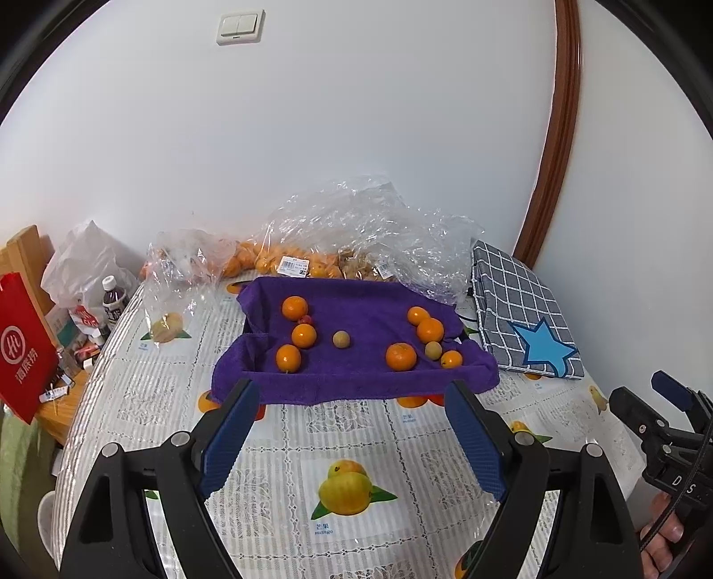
From the viewpoint of this shot, is the fruits at (x=401, y=356) under 200 mm away? (Y/N)
Answer: N
Which one's nearer, pixel (x=422, y=479) or the purple towel at (x=357, y=379)?
Answer: pixel (x=422, y=479)
What is the depth value of pixel (x=179, y=354)? A rough figure will do.
Answer: about 329 mm
How far apart are the fruits at (x=401, y=356) and the purple towel at (x=357, y=379) in real space, point to point? A rough figure will do.
Answer: about 76 mm
